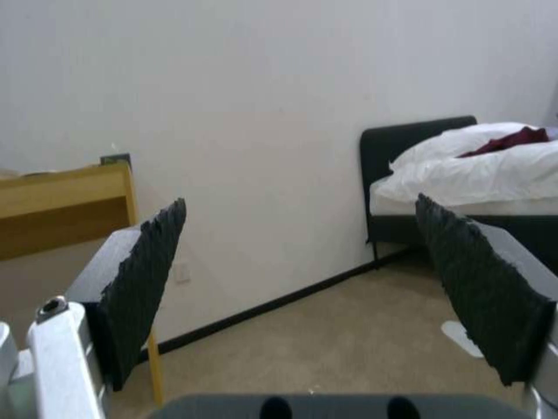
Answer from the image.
point <164, 308> or point <432, 82> nearer camera ... Point <164, 308>
camera depth of point <256, 225> ... 5.7 feet
Distance (point <164, 308>, point <482, 95>) ... 9.5 feet
lens-to-point <490, 21> distance ... 8.4 feet
distance camera to point <482, 95> ... 8.3 feet
depth reading for point <447, 52> ... 7.7 feet
